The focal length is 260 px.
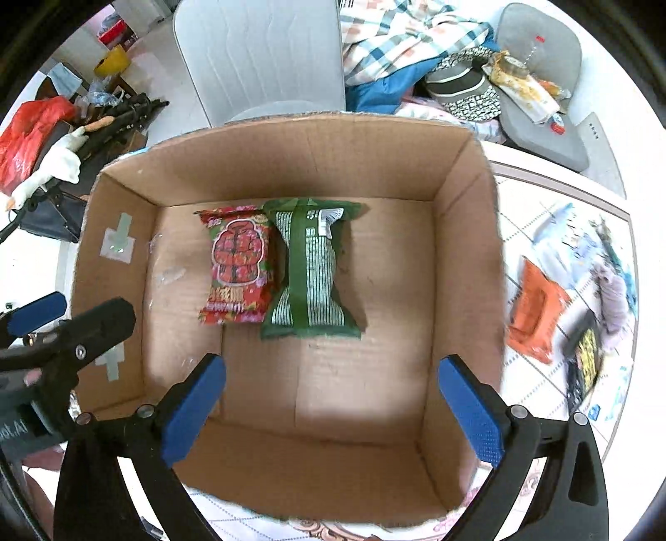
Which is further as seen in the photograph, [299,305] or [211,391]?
[299,305]

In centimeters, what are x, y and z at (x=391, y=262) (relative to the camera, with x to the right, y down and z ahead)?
(5.5, -1.8, 22.6)

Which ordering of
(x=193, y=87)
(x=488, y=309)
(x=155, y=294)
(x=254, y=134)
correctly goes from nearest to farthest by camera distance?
(x=488, y=309) < (x=254, y=134) < (x=155, y=294) < (x=193, y=87)

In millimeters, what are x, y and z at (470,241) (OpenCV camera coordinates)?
(93, -27, 151)

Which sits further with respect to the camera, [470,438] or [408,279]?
[408,279]

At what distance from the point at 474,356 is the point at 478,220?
0.278 feet

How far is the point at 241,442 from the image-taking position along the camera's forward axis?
19.4 centimetres

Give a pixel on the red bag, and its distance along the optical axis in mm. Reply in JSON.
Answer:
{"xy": [237, 266], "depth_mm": 215}

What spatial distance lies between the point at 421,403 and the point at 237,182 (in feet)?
0.879

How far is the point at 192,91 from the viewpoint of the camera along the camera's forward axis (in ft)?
3.828

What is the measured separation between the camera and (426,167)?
0.175 m

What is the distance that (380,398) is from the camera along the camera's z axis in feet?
0.706

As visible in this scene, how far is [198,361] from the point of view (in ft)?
0.772

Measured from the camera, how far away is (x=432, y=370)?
0.207 meters

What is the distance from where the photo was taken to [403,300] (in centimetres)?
22.2

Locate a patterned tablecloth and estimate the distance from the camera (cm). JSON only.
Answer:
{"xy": [517, 201], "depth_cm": 22.7}

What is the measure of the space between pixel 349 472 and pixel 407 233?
0.214m

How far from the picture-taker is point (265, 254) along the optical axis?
0.217 metres

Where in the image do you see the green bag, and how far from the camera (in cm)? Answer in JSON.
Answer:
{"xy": [310, 271], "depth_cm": 18.0}

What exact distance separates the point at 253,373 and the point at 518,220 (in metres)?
0.325

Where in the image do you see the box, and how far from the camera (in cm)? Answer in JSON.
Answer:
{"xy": [291, 158], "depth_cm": 18.0}
